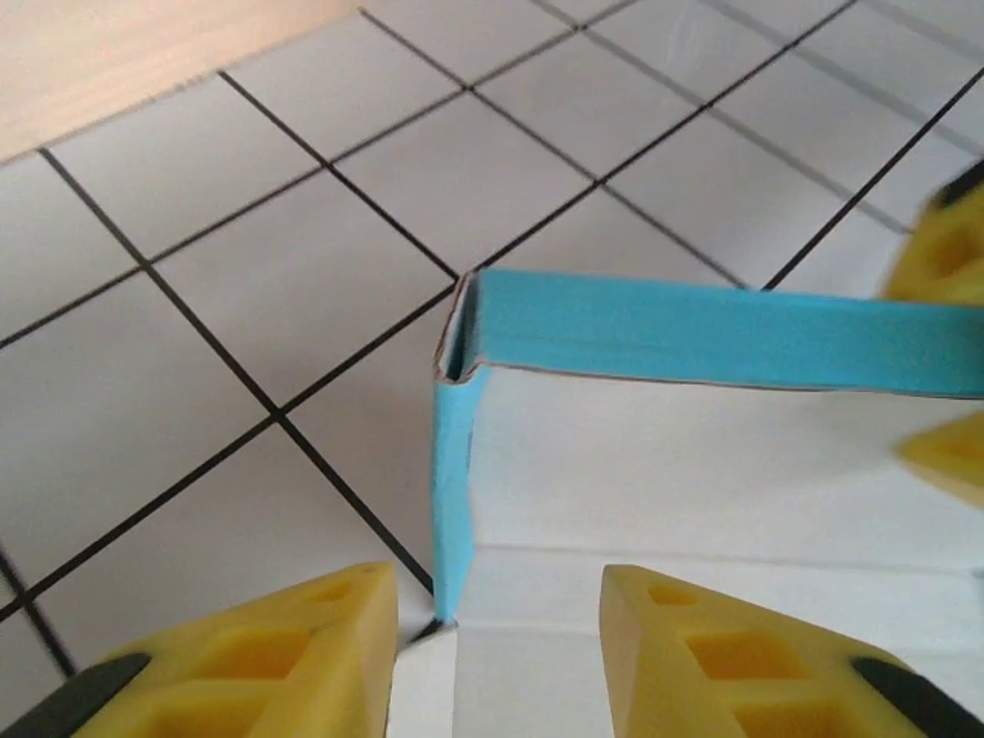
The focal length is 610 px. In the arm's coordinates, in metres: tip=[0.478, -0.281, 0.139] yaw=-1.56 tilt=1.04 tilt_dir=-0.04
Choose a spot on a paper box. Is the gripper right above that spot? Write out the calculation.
Paper box: at (648, 423)
Going straight down, the gripper lands at: (462, 682)
Offset right in the image: about 0.034 m
Offset up in the image: about 0.042 m
Image right, in the arm's axes = (cos(yaw), sin(yaw)) = (cos(-1.56), sin(-1.56)) = (0.011, -1.000)
Image up, in the arm's axes = (-sin(yaw), cos(yaw)) = (1.000, 0.011)
Move = offset right * image right + offset up * image up = 0.034 * (0.011, -1.000) + 0.042 * (1.000, 0.011) = (0.042, -0.034) m
New position = tip + move = (0.478, -0.281) + (0.042, -0.034) = (0.520, -0.315) m
Distance to move = sqrt(0.042^2 + (-0.034)^2) = 0.054 m
Lined up (within 0.02 m)? 0.054 >= 0.02, so no
